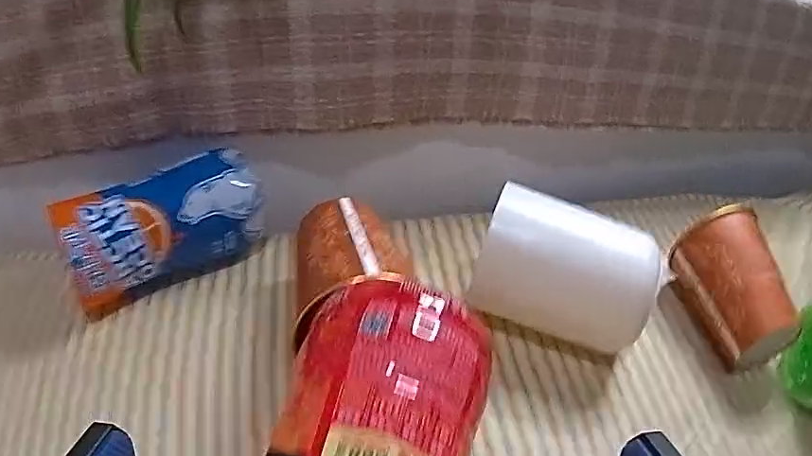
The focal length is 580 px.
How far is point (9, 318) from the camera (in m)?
0.31
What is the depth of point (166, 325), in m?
0.31
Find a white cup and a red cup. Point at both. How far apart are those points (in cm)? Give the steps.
White cup: at (567, 267), depth ≈ 28.4 cm
Red cup: at (378, 418), depth ≈ 19.4 cm
Gap in the image plane ≈ 11.1 cm
Depth gap = 28.4 - 19.4 = 9.0 cm
Straight-line distance = sqrt(gap in the image plane^2 + depth gap^2) = sqrt(11.1^2 + 9.0^2) = 14.3 cm
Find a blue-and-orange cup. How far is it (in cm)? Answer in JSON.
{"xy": [160, 234], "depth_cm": 30.2}
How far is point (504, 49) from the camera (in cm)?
33.5
